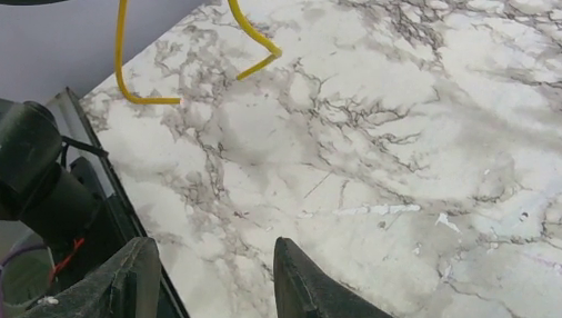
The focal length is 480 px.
<question>Is point 295,122 or is point 557,229 the farther one from the camera? Tell me briefly.</question>
<answer>The more distant is point 295,122.</answer>
<question>Quick one: point 499,247 or point 90,215, which is farther out from the camera? Tell me briefly.</question>
<answer>Point 90,215 is further.</answer>
<question>Assess if point 144,112 is at a larger distance from the camera than point 193,277.</question>
<answer>yes</answer>
<question>How far into the scene is point 524,38, counting from the camera? Tell me briefly.</question>
<answer>39.2 centimetres.</answer>
<question>Estimate, in the real 3D scene, the distance from point 524,38 to point 295,122. Tell me briefly.</question>
<answer>18.7 centimetres or so.</answer>
